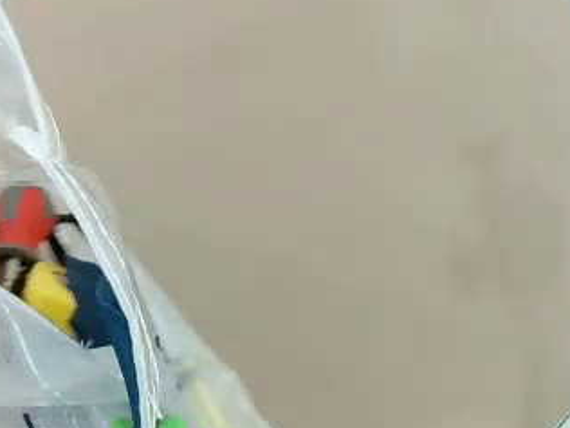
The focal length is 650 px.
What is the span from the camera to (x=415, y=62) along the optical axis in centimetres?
61.3

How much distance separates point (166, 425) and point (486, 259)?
530 millimetres

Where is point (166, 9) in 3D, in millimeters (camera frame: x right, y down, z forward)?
(-90, -165, 503)

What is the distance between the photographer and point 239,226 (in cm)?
50.2

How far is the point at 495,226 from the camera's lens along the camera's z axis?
63.0cm

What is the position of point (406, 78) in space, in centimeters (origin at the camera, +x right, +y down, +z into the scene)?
(11.6, -12.8, 60.4)

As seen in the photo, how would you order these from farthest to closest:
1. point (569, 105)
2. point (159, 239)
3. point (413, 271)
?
1. point (569, 105)
2. point (413, 271)
3. point (159, 239)

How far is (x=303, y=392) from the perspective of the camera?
50.6 cm

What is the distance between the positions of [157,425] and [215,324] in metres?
0.350

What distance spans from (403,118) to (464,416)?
11.02 inches

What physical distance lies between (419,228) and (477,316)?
106 mm

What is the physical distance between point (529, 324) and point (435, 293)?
0.134 metres

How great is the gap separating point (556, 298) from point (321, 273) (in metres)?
0.298

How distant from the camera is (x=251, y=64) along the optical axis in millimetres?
529

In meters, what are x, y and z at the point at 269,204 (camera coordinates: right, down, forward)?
(-0.012, -0.007, 0.516)

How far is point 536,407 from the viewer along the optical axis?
2.066 ft

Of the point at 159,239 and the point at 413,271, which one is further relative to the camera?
the point at 413,271

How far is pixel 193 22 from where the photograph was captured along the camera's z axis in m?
0.512

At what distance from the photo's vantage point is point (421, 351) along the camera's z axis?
1.855 ft

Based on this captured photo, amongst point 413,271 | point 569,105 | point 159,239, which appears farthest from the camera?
point 569,105

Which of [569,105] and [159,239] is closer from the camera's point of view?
[159,239]

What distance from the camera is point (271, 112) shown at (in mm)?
530
